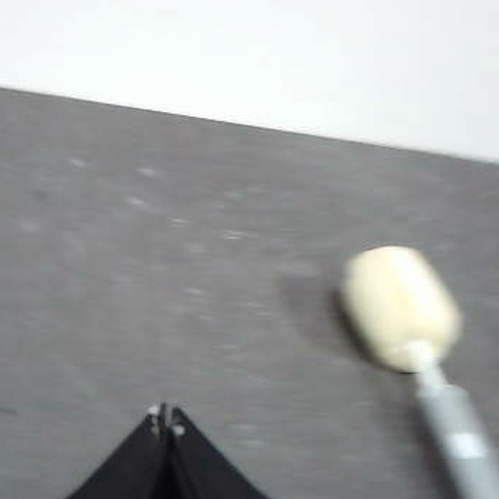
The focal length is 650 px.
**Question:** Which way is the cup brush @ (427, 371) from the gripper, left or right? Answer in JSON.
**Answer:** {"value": "right"}

